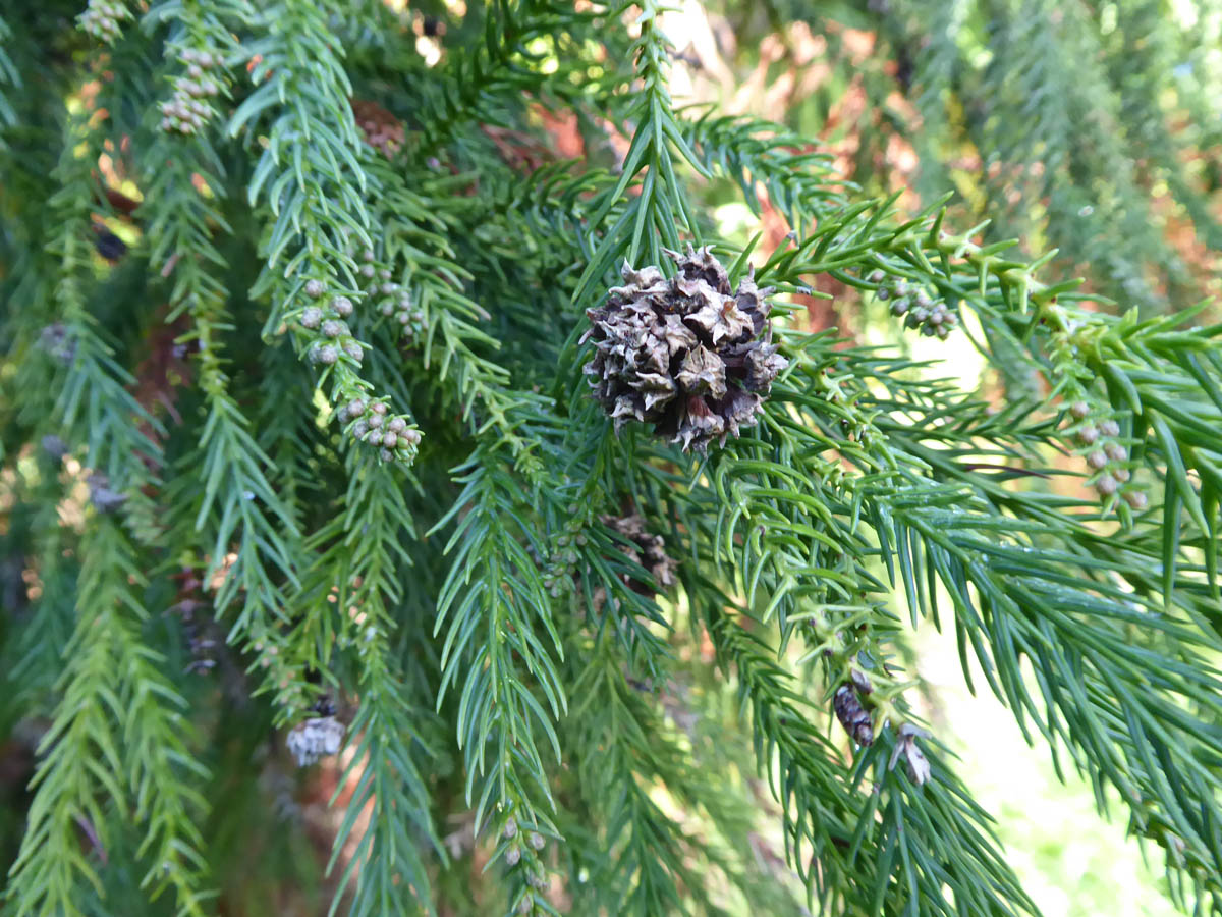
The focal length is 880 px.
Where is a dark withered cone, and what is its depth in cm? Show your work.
Pixel: (684, 351)
Opposite edges: (587, 314), (775, 378)
Span in pixels = √((775 - 587)² + (378 - 314)²) = 199 px
Real span ≈ 2.1 cm
Distance from the camera = focal length · real span / span in pixels = 880 · 2.1 / 199 = 9.3 cm
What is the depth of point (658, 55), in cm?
10.1
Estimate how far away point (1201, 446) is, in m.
0.082
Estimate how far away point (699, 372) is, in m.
0.091
